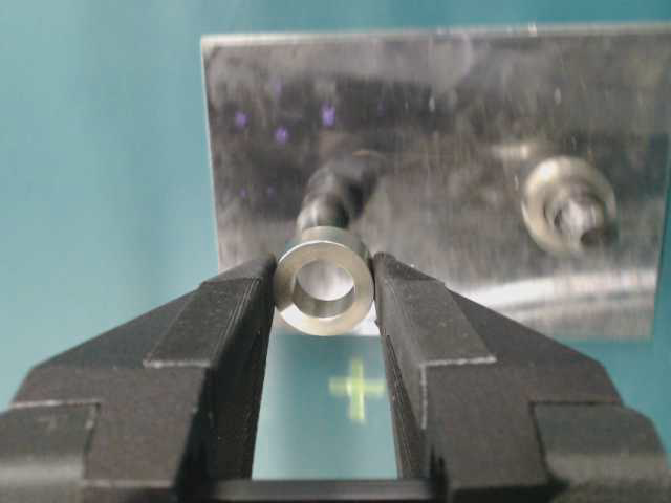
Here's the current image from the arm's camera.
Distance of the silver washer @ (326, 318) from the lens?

~6.1 inches

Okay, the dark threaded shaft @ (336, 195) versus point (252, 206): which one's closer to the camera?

the dark threaded shaft @ (336, 195)

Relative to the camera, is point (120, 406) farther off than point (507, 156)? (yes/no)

no

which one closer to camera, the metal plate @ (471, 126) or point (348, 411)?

the metal plate @ (471, 126)

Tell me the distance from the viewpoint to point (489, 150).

~8.8 inches

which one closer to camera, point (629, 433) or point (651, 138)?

point (629, 433)

